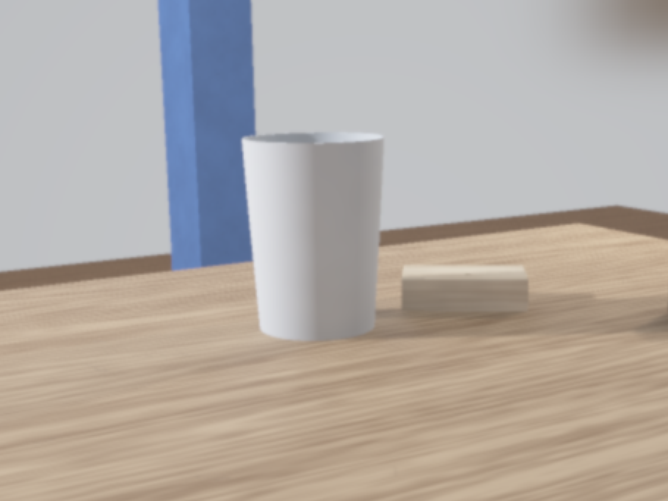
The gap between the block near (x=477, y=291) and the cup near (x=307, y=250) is 0.026 metres.
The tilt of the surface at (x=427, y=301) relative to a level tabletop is 90°.
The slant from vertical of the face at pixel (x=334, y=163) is 3°.
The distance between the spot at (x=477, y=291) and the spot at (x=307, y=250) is 0.126 metres.
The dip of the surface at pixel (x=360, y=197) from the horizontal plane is 87°.
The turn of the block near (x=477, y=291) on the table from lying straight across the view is 6°.
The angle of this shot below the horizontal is 10°.
